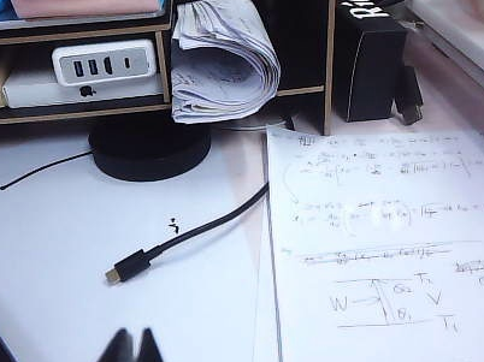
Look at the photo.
lateral gap to the handwritten page @ (419, 245)	5.6 inches to the right
